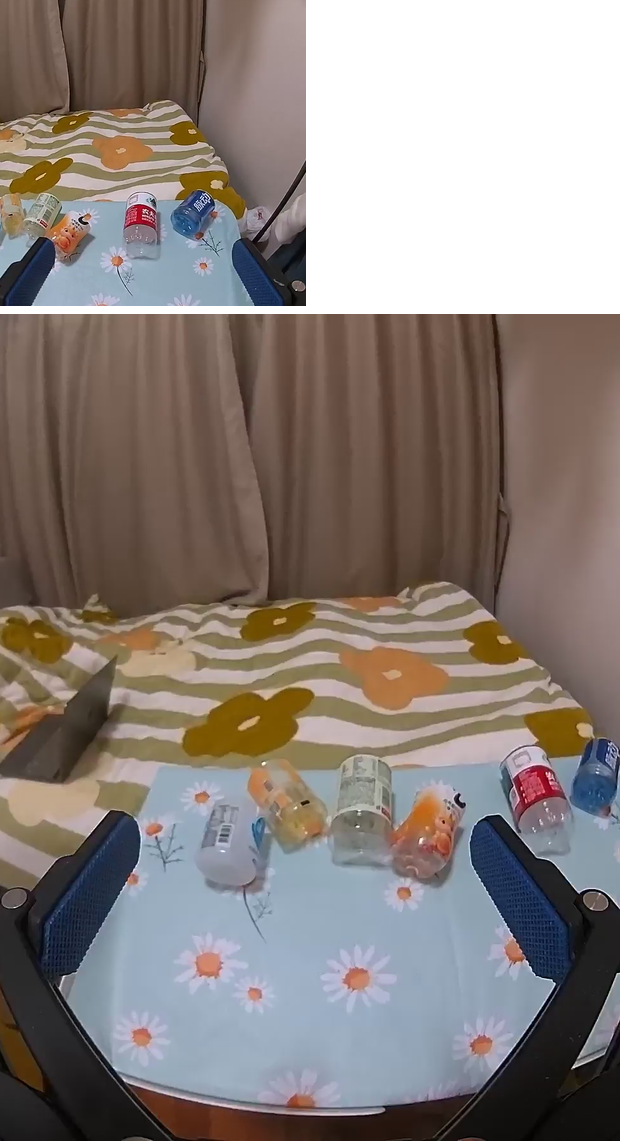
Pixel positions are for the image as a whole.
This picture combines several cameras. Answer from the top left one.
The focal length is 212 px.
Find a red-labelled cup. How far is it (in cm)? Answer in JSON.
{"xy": [140, 226], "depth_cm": 37.3}
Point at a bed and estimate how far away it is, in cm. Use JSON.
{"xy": [90, 156], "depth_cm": 94.1}
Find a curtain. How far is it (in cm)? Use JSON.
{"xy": [73, 25], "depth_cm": 110.3}
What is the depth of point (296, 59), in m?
0.496
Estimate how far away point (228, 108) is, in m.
1.081
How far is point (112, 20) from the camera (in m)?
1.152
